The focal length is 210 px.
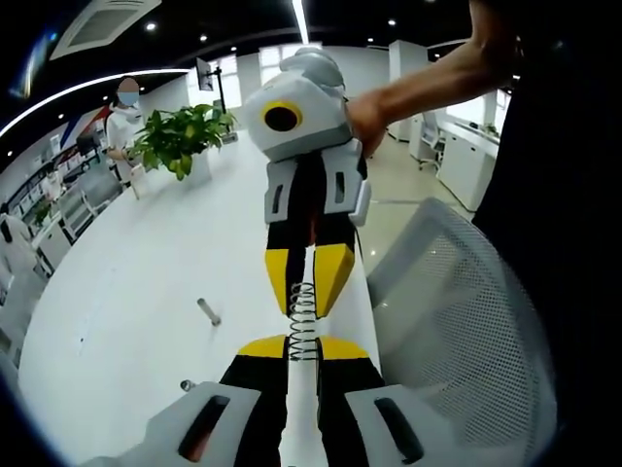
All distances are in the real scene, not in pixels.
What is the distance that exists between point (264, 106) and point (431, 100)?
202 millimetres

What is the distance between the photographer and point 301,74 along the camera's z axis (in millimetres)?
107

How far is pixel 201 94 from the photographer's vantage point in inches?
150.72

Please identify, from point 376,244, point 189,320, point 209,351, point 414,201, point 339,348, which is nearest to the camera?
point 339,348

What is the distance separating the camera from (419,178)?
2.37 meters

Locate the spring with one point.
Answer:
(303, 319)

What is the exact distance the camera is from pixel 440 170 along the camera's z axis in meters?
2.19

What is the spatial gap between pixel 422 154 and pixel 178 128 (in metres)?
3.35

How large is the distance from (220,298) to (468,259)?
35.7 cm

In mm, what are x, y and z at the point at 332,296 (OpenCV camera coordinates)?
(17, 32, 122)

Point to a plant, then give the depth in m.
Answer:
(180, 136), 0.499 m

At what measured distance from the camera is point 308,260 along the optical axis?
363 millimetres

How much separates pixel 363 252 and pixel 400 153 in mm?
2788

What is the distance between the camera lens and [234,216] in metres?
0.49

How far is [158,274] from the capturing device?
0.35 meters

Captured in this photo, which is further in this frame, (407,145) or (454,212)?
(407,145)

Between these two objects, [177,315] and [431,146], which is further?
[431,146]

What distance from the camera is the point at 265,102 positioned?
0.11 meters

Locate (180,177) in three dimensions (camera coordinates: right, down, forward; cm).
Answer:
(-42.9, -22.3, 58.3)
